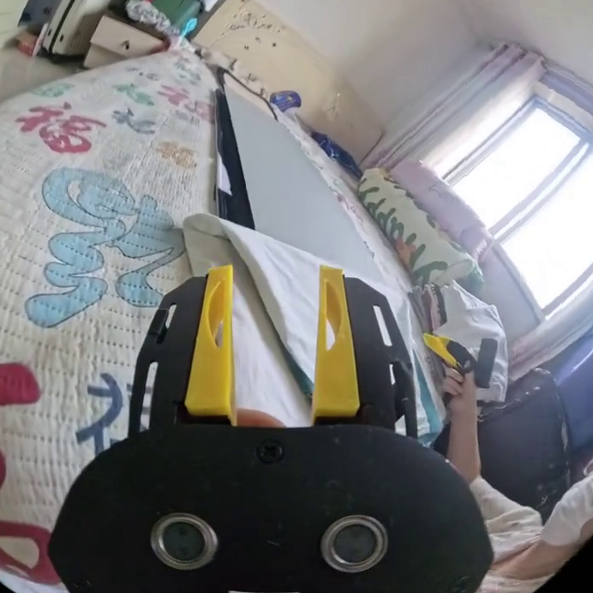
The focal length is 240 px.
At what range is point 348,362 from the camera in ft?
0.26

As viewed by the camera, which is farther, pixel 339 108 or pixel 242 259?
pixel 339 108

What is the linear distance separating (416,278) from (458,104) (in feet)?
7.04

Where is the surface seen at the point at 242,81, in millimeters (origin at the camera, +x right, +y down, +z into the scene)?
(-394, -1638, 1346)

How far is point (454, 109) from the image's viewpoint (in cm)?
171.6

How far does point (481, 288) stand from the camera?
53.32 inches

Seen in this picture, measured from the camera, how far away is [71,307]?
0.14 meters

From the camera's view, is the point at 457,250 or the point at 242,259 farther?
the point at 457,250

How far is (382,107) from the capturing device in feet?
7.28

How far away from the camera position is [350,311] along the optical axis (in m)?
0.10

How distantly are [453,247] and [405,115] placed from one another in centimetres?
210.0

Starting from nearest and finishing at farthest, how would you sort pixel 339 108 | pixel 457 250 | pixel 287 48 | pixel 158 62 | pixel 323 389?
pixel 323 389 < pixel 158 62 < pixel 457 250 < pixel 287 48 < pixel 339 108

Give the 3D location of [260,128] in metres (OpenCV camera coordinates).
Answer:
(-0.140, -0.698, 0.840)

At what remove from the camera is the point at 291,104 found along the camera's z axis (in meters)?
1.85

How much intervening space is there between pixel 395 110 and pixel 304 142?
5.975 feet

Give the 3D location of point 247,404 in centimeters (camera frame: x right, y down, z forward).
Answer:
(-4.1, 9.5, 19.7)

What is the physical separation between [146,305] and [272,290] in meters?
0.14

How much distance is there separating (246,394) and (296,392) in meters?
0.07

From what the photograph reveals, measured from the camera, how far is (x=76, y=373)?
0.12 metres

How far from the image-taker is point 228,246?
11.45 inches

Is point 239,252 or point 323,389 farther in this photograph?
point 239,252

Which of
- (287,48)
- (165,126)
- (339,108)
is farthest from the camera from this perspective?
(339,108)

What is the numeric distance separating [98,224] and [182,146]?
0.876ft
